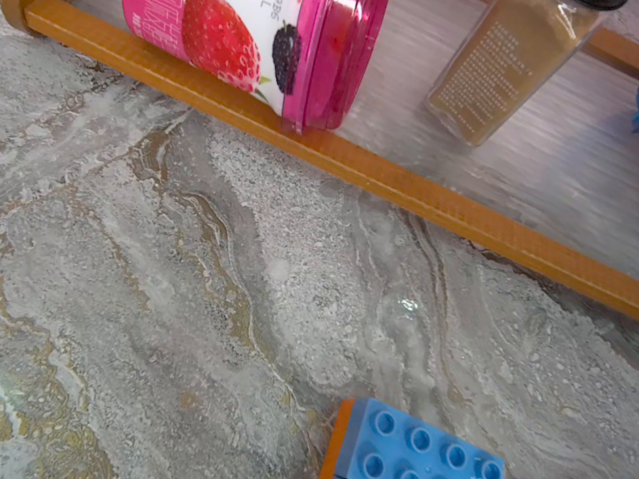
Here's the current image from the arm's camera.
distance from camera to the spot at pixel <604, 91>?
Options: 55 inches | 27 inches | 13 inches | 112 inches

13 inches

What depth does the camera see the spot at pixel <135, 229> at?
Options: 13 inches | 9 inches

9 inches

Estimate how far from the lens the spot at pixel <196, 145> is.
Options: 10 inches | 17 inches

10 inches

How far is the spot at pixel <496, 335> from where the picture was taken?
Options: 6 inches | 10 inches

10 inches

